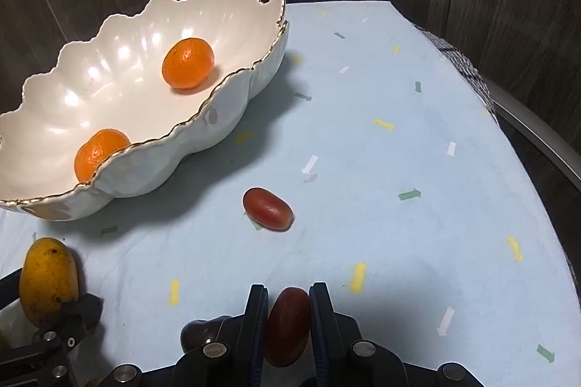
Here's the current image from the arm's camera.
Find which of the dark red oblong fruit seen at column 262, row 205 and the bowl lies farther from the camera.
The bowl
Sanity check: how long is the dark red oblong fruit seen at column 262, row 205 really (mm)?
31mm
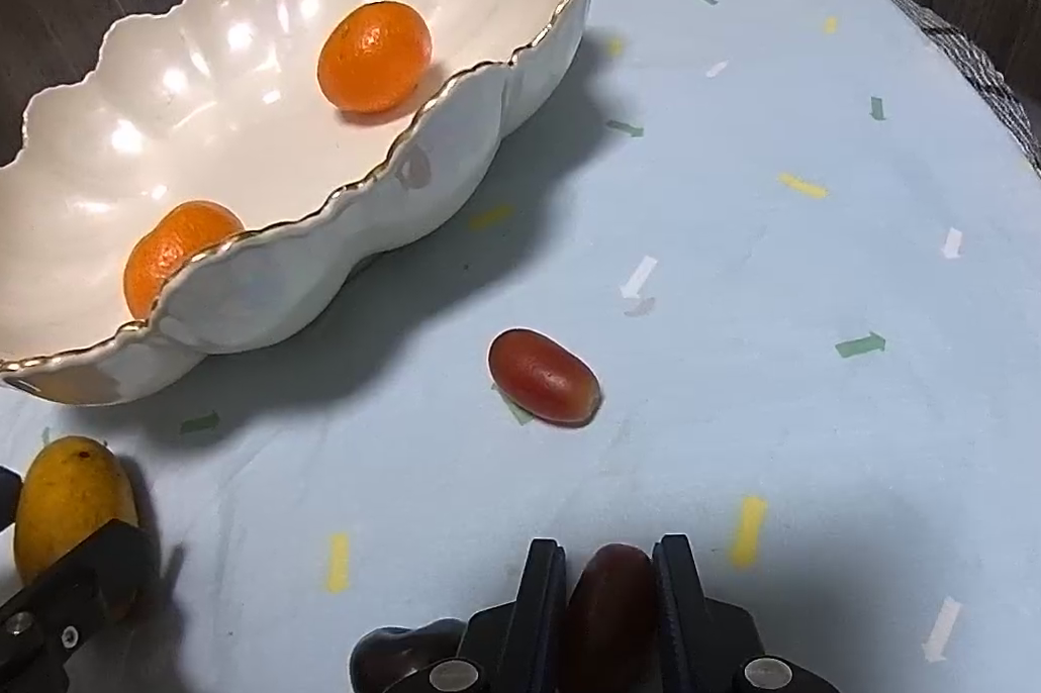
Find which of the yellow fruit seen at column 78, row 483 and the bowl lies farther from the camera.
The bowl
